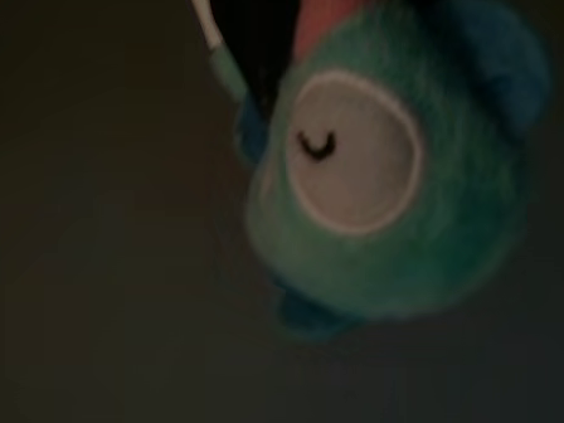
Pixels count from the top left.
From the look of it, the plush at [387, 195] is 0.061 metres from the camera.
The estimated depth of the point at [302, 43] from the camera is 0.066 metres.
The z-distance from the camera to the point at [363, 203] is 0.063 metres.
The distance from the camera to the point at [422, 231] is 0.061 metres.
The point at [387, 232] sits 0.062 metres from the camera.
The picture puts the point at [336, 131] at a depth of 0.063 metres.
